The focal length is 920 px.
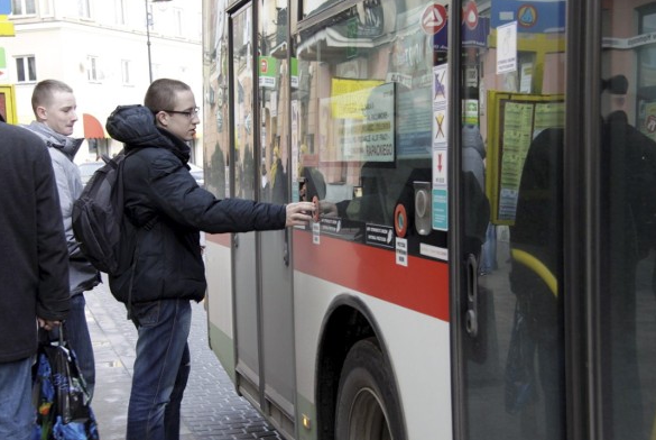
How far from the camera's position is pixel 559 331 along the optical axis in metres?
2.18

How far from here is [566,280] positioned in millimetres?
2126

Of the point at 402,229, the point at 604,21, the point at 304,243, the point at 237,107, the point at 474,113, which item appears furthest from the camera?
the point at 237,107

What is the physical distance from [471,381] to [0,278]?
186 centimetres

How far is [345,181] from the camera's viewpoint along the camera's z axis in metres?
3.51

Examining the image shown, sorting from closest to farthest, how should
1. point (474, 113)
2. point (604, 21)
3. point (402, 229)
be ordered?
point (604, 21), point (474, 113), point (402, 229)

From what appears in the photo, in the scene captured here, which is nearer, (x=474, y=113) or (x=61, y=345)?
(x=474, y=113)

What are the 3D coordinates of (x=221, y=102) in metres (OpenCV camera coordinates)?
(-0.67, -0.74, 5.79)

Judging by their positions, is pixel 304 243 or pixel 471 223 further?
pixel 304 243

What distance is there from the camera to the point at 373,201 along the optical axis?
10.6 feet

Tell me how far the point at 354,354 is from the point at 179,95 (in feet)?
4.91

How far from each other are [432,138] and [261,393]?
257 cm

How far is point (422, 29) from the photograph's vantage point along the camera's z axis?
2832 millimetres

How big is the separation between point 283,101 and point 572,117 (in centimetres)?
251

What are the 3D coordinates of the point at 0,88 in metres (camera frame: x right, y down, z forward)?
(-2.51, -1.01, 6.99)

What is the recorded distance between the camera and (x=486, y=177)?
246 centimetres

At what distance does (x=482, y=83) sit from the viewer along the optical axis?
8.14ft

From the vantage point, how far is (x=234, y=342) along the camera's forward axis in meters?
5.49

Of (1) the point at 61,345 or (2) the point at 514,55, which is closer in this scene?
(2) the point at 514,55

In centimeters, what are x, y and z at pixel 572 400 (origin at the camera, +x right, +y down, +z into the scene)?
(57, 42, 215)

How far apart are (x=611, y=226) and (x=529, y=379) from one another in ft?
1.60

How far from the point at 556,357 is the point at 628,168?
0.50m

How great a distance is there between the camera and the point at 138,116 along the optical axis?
4.05 metres
